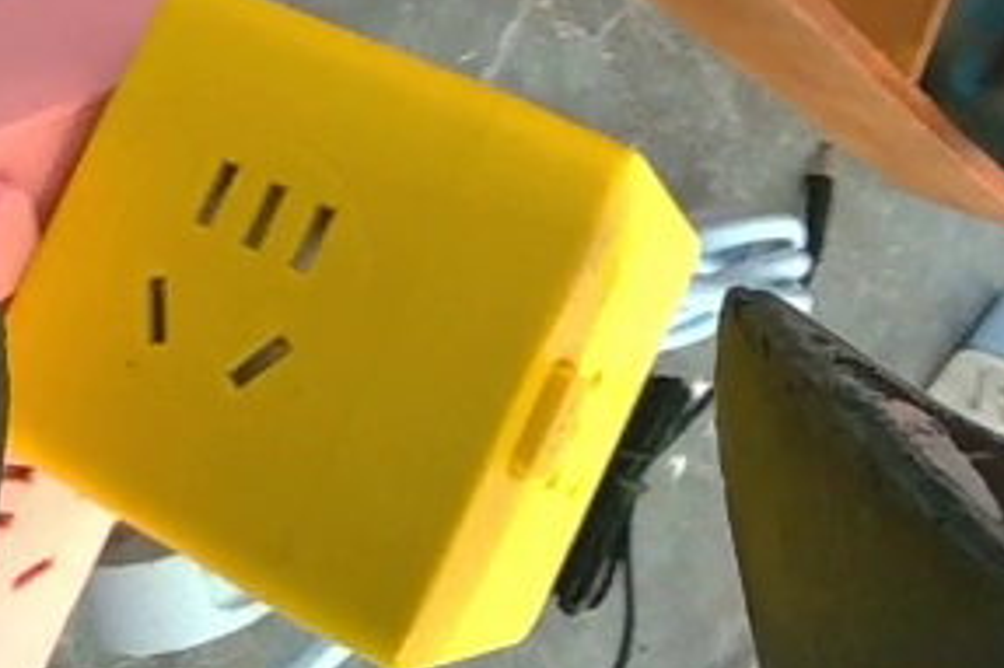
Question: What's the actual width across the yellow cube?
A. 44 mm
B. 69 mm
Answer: B. 69 mm

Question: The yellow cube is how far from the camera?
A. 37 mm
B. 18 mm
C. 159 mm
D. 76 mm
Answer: C. 159 mm

